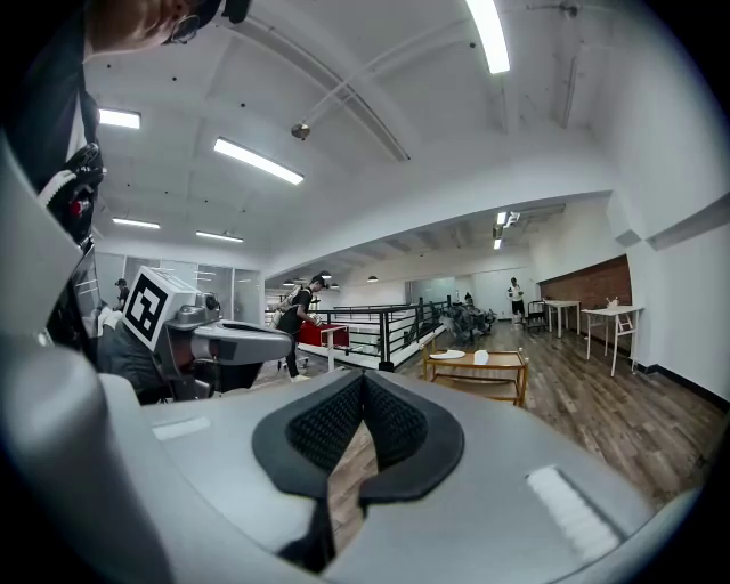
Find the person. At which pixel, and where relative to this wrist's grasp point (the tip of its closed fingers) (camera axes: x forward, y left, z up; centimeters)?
(299, 307), offset (223.2, 95.3, -28.5)

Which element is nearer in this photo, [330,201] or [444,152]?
[444,152]

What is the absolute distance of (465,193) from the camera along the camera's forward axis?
6.313ft

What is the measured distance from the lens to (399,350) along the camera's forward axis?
3.392 m

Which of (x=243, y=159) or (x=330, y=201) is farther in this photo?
(x=330, y=201)

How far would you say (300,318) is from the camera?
7.827ft

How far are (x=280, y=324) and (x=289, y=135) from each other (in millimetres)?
2893

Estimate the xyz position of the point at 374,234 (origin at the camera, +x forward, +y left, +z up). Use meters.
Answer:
(2.795, -0.135, 0.826)

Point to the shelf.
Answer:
(477,372)

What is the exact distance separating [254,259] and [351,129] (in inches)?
191.40

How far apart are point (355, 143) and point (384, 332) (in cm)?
314.8

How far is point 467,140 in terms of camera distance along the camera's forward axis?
184.5cm

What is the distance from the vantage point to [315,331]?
2.232 metres

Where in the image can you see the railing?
(376, 324)

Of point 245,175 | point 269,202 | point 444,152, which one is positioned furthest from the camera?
point 269,202

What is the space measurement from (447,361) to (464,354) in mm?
186

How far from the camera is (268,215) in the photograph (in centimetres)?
428.1

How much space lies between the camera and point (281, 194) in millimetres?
3500

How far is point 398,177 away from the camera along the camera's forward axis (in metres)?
2.566

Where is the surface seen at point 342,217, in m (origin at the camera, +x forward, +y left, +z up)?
(3.325, 0.484, 1.349)
